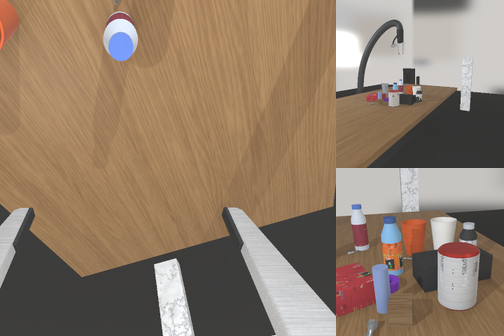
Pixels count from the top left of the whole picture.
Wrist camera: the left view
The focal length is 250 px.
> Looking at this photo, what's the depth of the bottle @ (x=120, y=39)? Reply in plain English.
It's 285 millimetres away.
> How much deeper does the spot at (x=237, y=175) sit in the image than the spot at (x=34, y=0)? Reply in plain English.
299 millimetres behind.
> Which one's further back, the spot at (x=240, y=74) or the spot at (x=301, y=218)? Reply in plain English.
Looks like the spot at (x=301, y=218).
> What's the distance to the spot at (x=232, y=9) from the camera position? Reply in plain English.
The depth is 423 millimetres.
